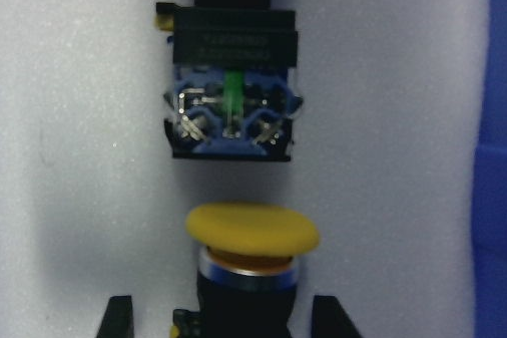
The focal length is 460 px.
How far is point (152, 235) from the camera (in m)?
0.157
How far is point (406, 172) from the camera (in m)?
0.155
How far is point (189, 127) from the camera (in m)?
0.124
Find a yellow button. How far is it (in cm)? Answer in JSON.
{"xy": [242, 229], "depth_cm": 13.0}
